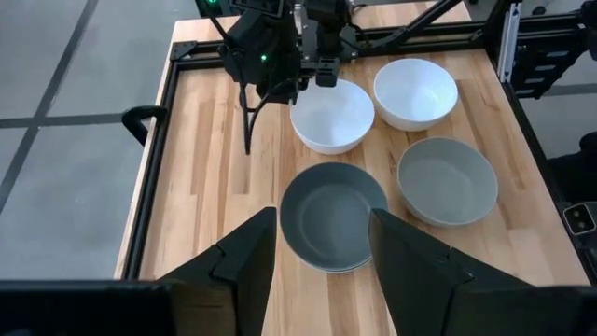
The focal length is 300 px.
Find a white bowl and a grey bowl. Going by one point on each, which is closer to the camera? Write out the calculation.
White bowl: at (415, 89), depth ≈ 63.8 cm
Grey bowl: at (332, 195), depth ≈ 50.3 cm
Comparison: 50.3 < 63.8
Answer: grey bowl
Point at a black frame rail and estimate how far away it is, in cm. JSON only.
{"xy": [550, 33], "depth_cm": 68.7}
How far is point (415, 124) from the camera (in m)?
0.569
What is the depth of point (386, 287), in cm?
9.1
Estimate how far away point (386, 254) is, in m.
0.089
